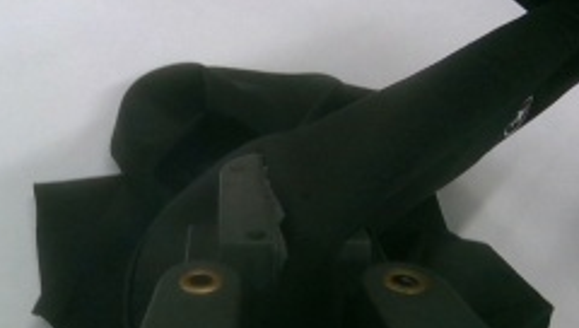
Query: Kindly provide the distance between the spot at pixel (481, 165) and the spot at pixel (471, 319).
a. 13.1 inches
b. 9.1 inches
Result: a
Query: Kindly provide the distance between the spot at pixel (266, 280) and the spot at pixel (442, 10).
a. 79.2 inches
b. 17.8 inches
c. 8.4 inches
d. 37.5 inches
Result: b
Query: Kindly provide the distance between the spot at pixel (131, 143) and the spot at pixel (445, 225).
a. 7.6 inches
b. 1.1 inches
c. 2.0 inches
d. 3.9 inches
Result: a
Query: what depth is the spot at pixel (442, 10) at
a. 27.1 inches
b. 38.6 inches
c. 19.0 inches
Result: c
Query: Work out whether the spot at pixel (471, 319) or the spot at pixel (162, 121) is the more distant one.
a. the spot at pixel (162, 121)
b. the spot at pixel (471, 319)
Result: a
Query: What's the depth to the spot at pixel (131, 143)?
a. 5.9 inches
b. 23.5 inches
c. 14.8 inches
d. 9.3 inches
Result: d
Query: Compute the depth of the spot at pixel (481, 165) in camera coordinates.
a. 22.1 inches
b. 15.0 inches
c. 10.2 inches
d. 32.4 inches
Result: b
